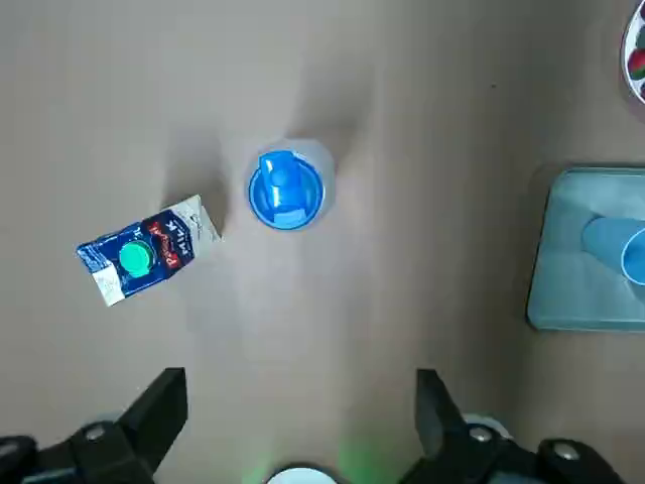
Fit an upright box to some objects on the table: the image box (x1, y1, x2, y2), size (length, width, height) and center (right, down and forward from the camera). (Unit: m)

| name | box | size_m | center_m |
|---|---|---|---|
| blue milk carton | [77, 195, 220, 307] | [0.083, 0.072, 0.196] | [-0.198, -0.001, 0.493] |

